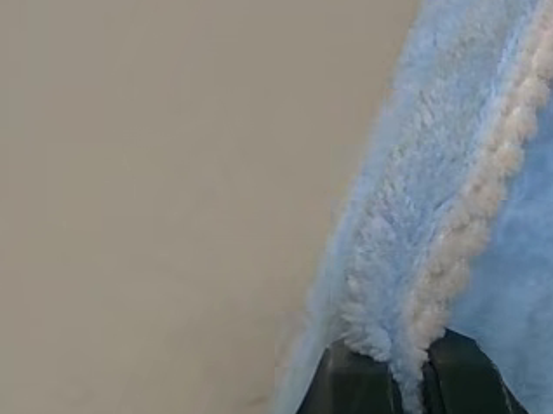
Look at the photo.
A string stretched from point 72,407 to point 359,272 would measure 114mm.
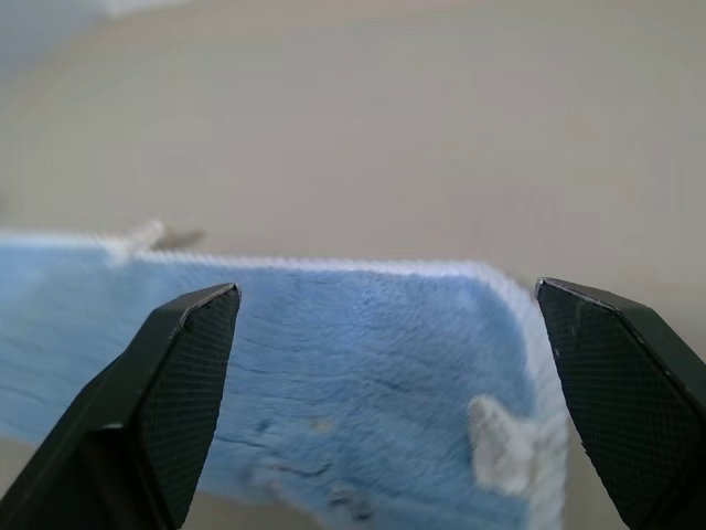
A string stretched from point 156,390 to point 290,464 would measure 83mm.
